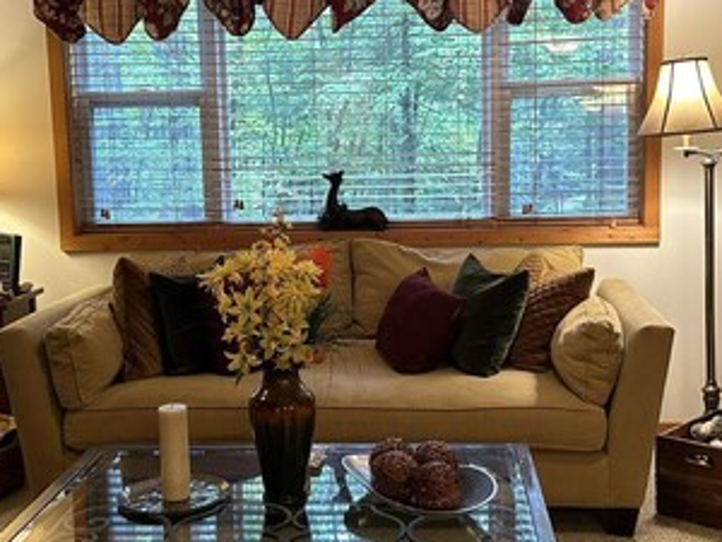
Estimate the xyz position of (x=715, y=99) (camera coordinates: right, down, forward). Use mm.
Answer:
(1245, -601, 3518)

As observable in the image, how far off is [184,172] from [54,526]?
2094mm

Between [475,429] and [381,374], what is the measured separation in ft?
1.33

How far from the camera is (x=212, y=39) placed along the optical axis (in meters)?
4.06

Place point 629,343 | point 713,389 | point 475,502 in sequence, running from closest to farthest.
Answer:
point 475,502 → point 629,343 → point 713,389

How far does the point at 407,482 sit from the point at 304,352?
0.39m

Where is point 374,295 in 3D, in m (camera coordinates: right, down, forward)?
(0.05, 0.09, 3.75)

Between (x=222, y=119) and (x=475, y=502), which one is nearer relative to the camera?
(x=475, y=502)

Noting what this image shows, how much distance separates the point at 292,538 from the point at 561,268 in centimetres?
185

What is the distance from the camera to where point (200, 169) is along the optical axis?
13.6ft

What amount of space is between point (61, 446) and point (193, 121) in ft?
4.89

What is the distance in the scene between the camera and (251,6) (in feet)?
12.7

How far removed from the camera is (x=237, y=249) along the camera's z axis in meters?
4.12

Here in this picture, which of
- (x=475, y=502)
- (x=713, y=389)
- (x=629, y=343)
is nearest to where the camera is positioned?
(x=475, y=502)

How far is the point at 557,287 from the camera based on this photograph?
11.3ft

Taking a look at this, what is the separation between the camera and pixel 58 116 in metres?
4.10

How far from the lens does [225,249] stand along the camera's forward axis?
4.13m

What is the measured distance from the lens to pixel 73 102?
163 inches

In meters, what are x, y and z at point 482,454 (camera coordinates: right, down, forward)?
(0.34, 0.50, 2.77)

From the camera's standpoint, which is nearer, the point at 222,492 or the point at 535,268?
the point at 222,492

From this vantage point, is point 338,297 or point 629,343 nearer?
point 629,343

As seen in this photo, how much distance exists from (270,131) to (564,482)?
186 centimetres

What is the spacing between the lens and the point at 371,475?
8.09ft
